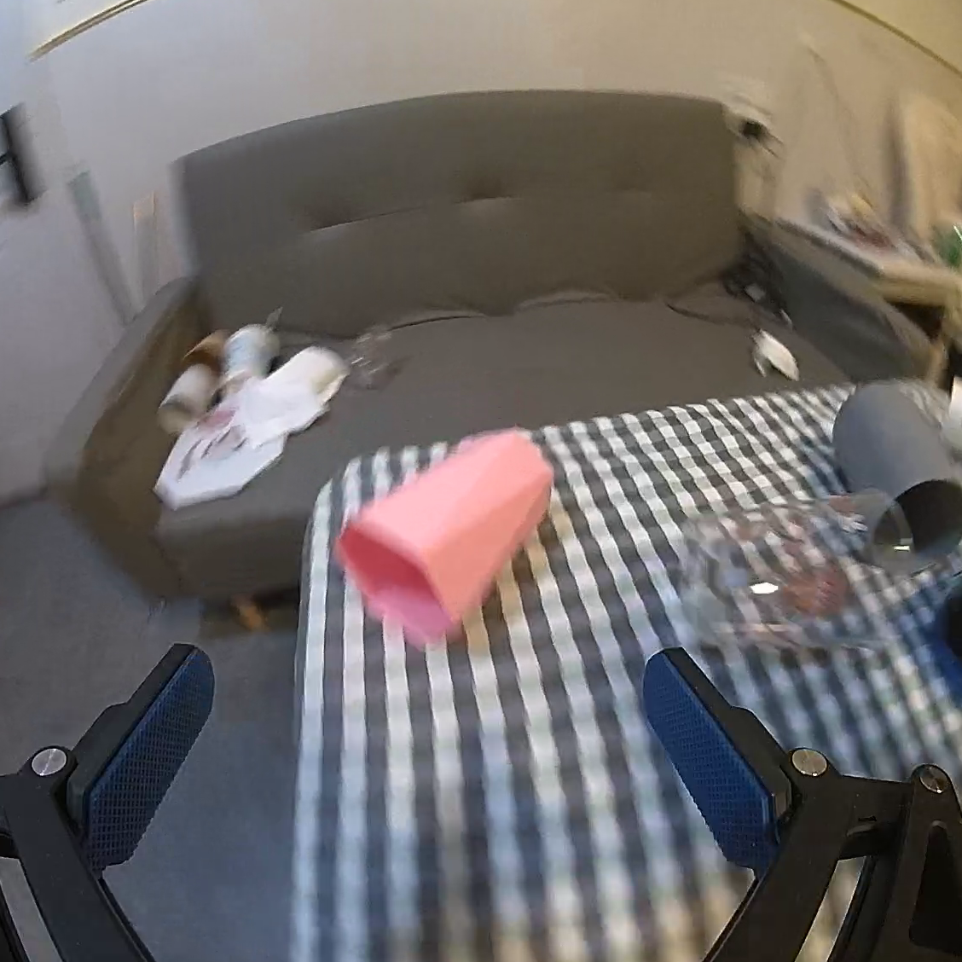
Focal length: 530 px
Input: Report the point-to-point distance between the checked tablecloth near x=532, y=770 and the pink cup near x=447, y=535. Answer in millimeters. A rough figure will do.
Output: 99 millimeters
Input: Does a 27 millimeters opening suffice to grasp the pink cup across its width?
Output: no
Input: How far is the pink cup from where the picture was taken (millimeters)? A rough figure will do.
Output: 205 millimeters
